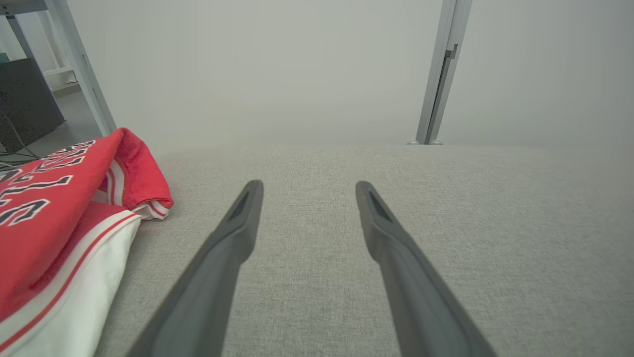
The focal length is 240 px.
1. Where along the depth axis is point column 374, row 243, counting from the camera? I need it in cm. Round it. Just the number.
8
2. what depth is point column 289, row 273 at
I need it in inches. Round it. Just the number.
8
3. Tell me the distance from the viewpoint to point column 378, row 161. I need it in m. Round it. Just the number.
0.37
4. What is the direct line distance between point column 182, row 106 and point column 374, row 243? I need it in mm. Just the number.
817
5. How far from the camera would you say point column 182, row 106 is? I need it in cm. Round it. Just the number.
74
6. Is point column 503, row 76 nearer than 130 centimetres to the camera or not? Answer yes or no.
Yes.
